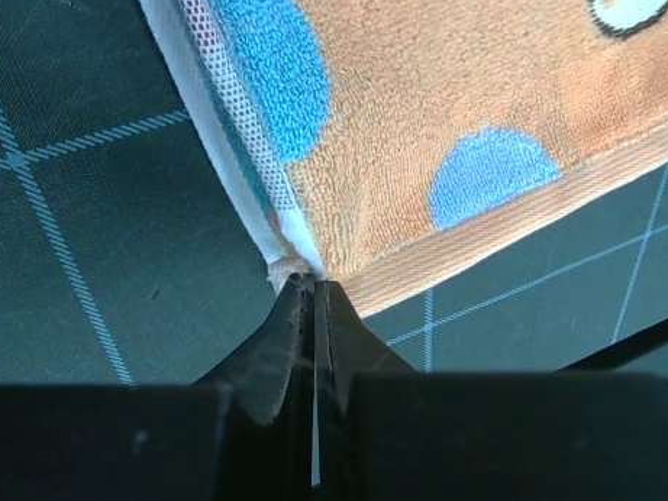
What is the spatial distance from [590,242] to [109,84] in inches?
7.50

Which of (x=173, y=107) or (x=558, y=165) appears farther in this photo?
(x=558, y=165)

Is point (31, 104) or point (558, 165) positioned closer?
point (31, 104)

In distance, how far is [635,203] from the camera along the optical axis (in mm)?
227

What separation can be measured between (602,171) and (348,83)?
4.27 inches

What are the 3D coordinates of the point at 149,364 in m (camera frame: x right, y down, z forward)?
(-0.055, 0.034, 0.172)

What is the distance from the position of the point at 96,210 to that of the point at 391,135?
0.080m

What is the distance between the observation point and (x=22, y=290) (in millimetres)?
141

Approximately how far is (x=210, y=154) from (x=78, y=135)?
30 mm

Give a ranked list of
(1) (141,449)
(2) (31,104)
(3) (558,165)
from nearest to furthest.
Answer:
(1) (141,449), (2) (31,104), (3) (558,165)

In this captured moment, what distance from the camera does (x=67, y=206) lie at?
13.3 centimetres

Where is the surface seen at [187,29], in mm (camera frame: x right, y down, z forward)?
(-32, -48, 120)

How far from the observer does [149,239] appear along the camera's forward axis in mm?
147

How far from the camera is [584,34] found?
0.165 meters

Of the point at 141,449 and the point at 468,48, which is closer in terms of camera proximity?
the point at 141,449

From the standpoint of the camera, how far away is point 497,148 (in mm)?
175

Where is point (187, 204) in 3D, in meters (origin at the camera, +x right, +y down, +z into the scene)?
(-0.038, -0.012, 0.145)

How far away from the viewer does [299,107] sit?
0.141 metres

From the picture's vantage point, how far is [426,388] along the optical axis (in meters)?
0.035

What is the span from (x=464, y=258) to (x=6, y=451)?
0.552 ft

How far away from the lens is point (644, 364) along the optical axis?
1.032 ft

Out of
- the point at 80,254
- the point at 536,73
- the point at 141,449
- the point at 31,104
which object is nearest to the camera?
the point at 141,449

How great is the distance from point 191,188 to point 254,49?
3.8 centimetres
